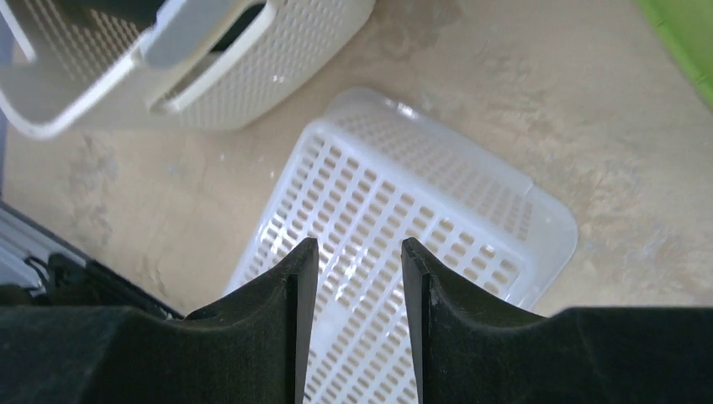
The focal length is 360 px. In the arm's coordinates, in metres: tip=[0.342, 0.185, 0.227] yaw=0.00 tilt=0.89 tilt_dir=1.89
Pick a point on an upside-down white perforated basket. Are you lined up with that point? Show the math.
Upside-down white perforated basket: at (437, 210)
Where the gripper would land if it went straight down: (420, 219)
Error right in the image ≈ 0.012 m
Error up in the image ≈ 0.006 m
Image right, in the arm's axes = (cos(yaw), sin(yaw)) = (cos(0.00), sin(0.00)) = (1.000, 0.000)
Image up, in the arm's axes = (-sin(yaw), cos(yaw)) = (0.000, 1.000)
Move = error right × image right + error up × image up = 0.012 × (1.000, 0.000) + 0.006 × (0.000, 1.000) = (0.012, 0.006) m
Target = tip + move = (0.342, 0.185) + (0.012, 0.006) = (0.354, 0.191) m
Distance to move = √(0.012² + 0.006²) = 0.013 m
Lined up (within 0.02 m)? 0.013 < 0.02, so yes
